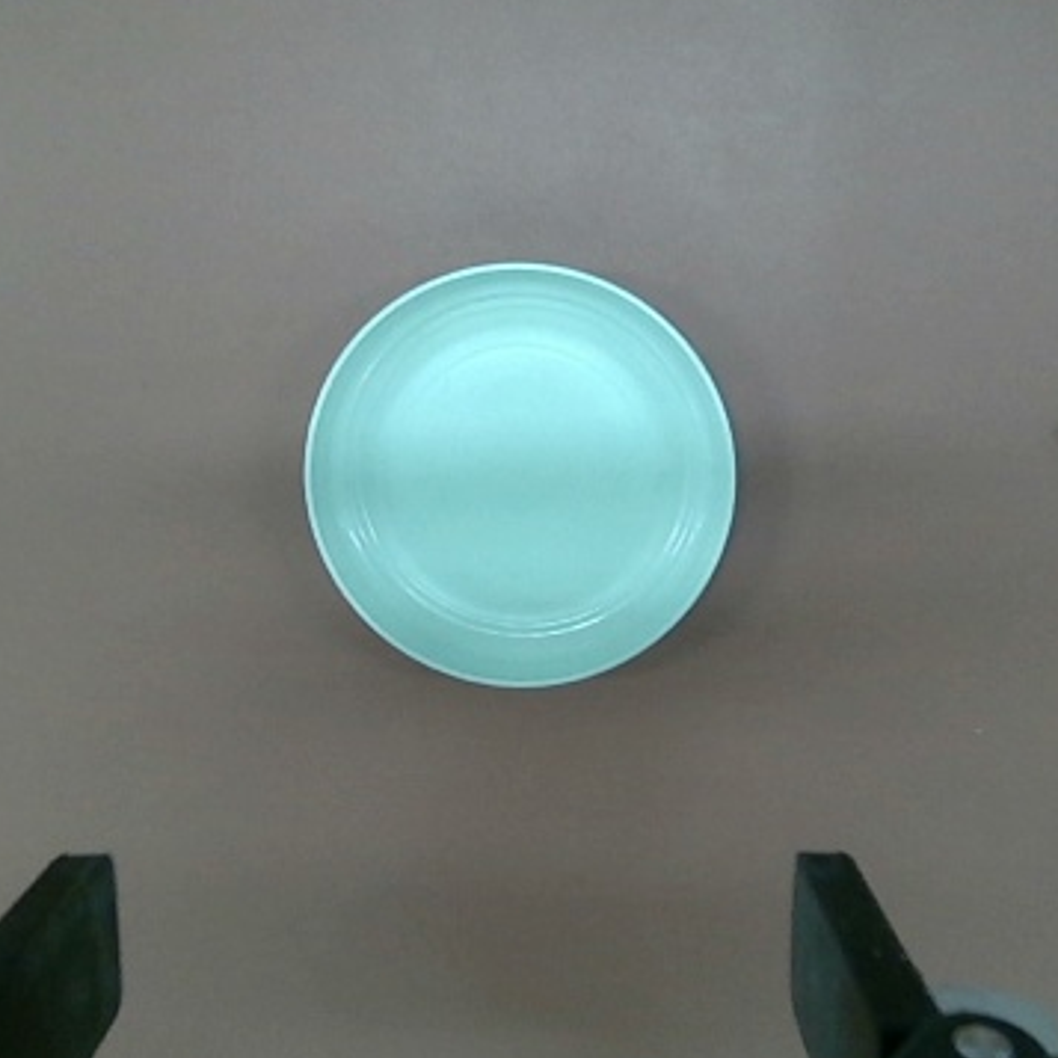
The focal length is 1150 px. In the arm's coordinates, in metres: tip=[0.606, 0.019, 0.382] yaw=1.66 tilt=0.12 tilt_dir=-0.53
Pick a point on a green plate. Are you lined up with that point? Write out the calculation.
Green plate: pixel (517, 448)
Where the gripper would land: (565, 428)
Gap right in the image ≈ -0.023 m
Gap up in the image ≈ -0.009 m
Image right, in the arm's axes = (cos(yaw), sin(yaw)) = (cos(1.66), sin(1.66)) = (-0.089, 0.996)
Image up, in the arm's axes = (-sin(yaw), cos(yaw)) = (-0.996, -0.089)
Move = gap right × image right + gap up × image up = -0.023 × (-0.089, 0.996) + (-0.009) × (-0.996, -0.089) = (0.011, -0.022) m
Target = tip + move = (0.606, 0.019) + (0.011, -0.022) = (0.617, -0.003) m
Distance to move = √(0.011² + (-0.022)²) = 0.025 m
Lined up (within 0.02 m)? 0.025 ≥ 0.02, so no
